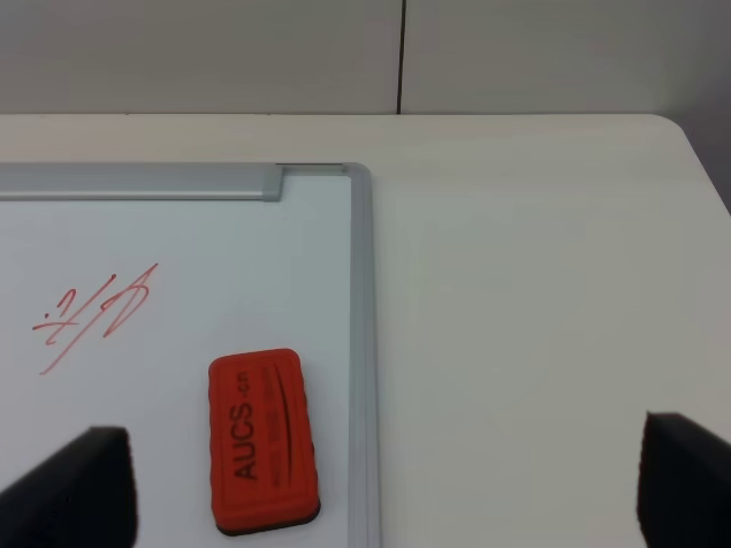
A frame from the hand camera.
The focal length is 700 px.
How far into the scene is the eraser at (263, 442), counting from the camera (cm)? Roughly 37.9 centimetres.
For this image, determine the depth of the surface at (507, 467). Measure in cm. Roughly 40.3 centimetres from the viewpoint.
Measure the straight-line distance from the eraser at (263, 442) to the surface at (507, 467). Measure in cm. I'd say 14.0 centimetres.
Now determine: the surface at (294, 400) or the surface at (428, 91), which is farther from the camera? The surface at (428, 91), by depth.
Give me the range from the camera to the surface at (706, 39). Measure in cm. Somewhere near 59.5 centimetres.
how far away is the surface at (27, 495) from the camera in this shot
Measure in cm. It's roughly 9.3 centimetres from the lens.
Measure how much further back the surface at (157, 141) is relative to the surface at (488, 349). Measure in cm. Something like 14.7 centimetres.
